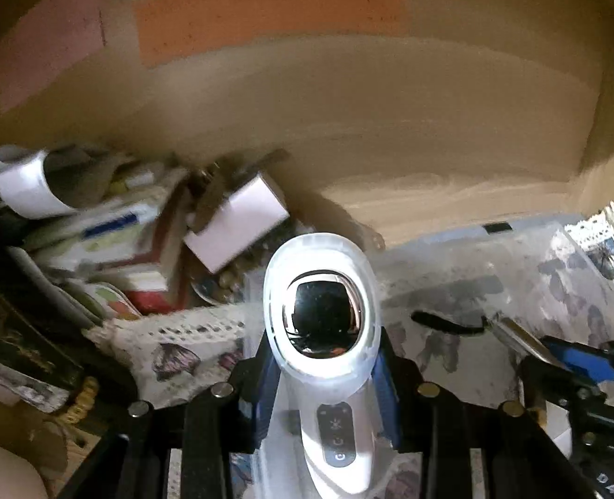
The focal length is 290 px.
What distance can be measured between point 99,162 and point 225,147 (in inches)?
4.43

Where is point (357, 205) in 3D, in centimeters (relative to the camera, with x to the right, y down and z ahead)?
(5.0, -4.5, 28.4)

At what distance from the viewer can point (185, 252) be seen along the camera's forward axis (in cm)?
19.9

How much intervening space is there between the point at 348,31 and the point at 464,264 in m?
0.231

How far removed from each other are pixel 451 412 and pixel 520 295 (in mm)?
227

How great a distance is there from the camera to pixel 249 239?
0.197m

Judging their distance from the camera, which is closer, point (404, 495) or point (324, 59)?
point (404, 495)

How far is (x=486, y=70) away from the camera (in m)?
0.192

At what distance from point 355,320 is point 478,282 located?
20.2 cm

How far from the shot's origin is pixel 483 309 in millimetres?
212

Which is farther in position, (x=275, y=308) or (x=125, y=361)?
(x=125, y=361)

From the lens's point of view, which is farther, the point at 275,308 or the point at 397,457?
the point at 397,457

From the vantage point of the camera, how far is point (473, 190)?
0.942ft

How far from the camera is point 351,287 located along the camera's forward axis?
9.1 cm

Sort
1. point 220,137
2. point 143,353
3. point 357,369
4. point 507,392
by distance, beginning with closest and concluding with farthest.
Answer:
point 357,369 < point 507,392 < point 143,353 < point 220,137

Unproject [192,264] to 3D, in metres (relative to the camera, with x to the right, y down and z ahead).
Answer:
(-0.087, 0.010, 0.204)

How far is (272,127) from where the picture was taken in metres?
0.221

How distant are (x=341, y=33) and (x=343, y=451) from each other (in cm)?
26.4

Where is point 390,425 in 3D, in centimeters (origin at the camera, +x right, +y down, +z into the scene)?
(2.3, 4.9, 6.6)

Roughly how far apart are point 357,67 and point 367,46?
0.021 meters

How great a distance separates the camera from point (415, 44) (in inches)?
7.07

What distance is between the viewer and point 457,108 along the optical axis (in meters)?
0.222

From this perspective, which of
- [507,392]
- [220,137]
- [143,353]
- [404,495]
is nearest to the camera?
[404,495]
